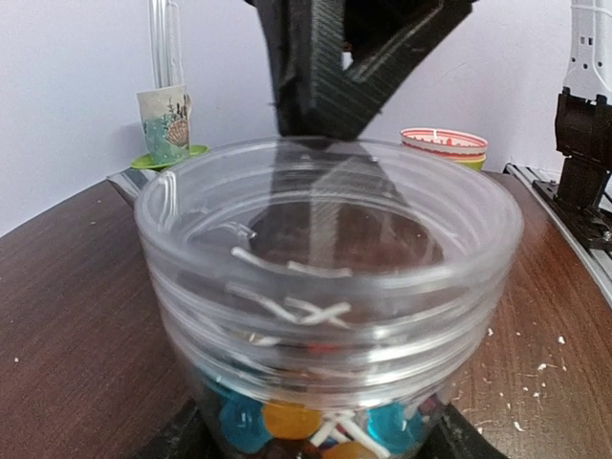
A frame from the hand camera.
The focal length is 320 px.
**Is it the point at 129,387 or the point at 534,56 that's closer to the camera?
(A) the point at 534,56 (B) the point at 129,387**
(B)

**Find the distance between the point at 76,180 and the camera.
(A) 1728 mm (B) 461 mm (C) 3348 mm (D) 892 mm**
(B)

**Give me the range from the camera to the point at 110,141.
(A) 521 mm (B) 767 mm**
(A)

